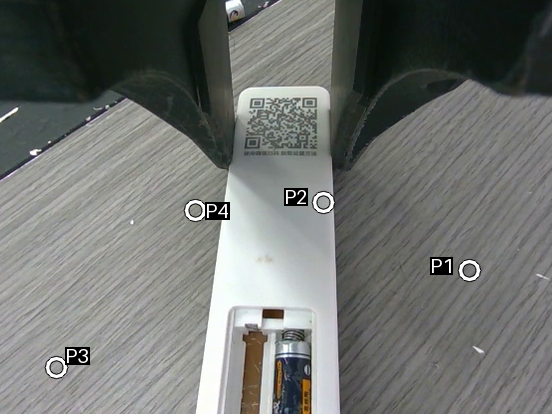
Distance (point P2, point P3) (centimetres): 9.9
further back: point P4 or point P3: point P4
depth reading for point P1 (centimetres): 13.0
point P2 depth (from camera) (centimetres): 12.2
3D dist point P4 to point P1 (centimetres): 9.8
